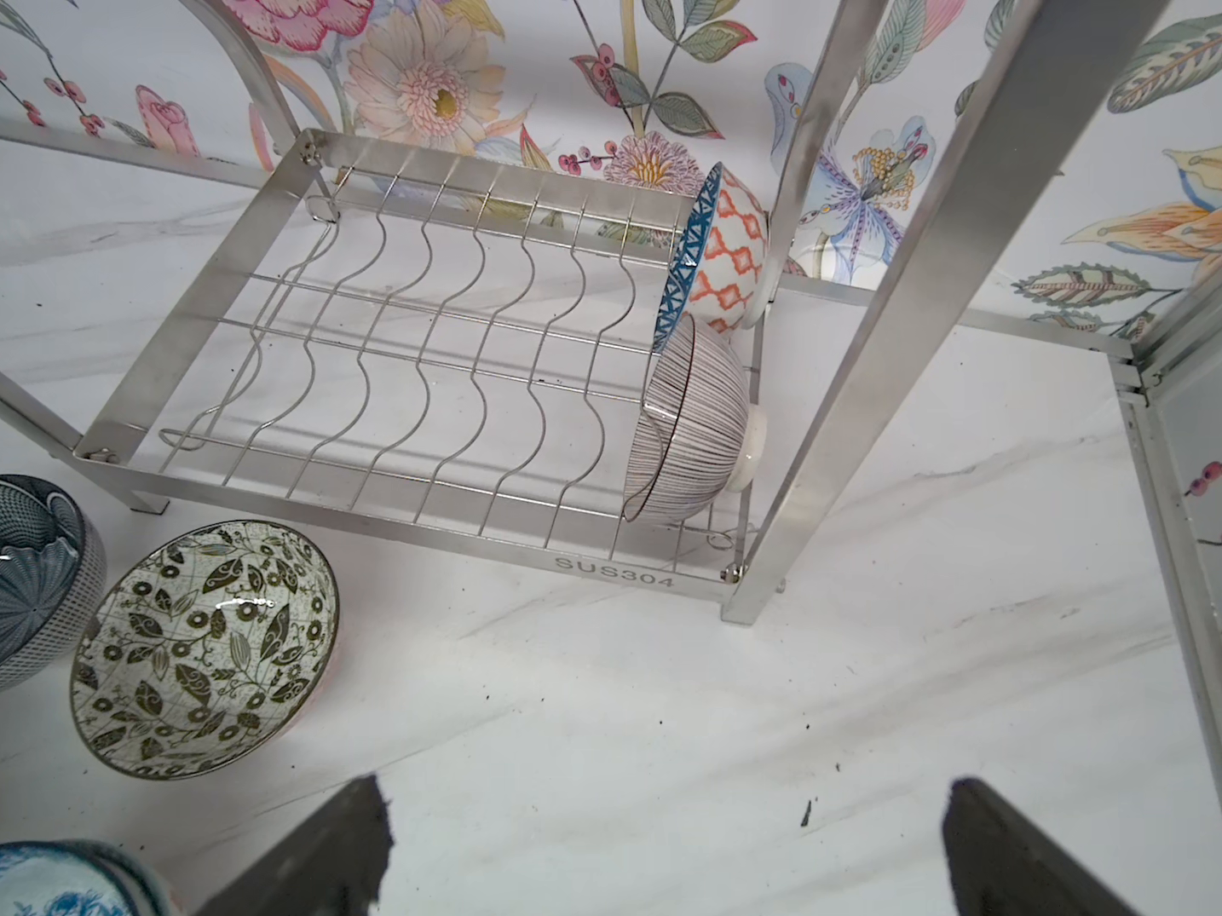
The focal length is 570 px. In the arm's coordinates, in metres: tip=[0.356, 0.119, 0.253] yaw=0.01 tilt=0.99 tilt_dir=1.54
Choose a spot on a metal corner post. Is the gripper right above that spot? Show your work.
Metal corner post: at (1065, 48)
Where the gripper would land: (625, 828)
Error right in the picture ≈ 0.066 m
Error up in the picture ≈ 0.105 m
Picture right, in the arm's axes = (cos(yaw), sin(yaw)) = (cos(0.01), sin(0.01)) = (1.000, 0.010)
Picture up, in the arm's axes = (-sin(yaw), cos(yaw)) = (-0.010, 1.000)
Move = error right × picture right + error up × picture up = 0.066 × (1.000, 0.010) + 0.105 × (-0.010, 1.000) = (0.065, 0.106) m
Target = tip + move = (0.356, 0.119) + (0.065, 0.106) = (0.421, 0.225) m
Distance to move = √(0.065² + 0.106²) = 0.124 m
Lined up (within 0.02 m)? 0.124 ≥ 0.02, so no
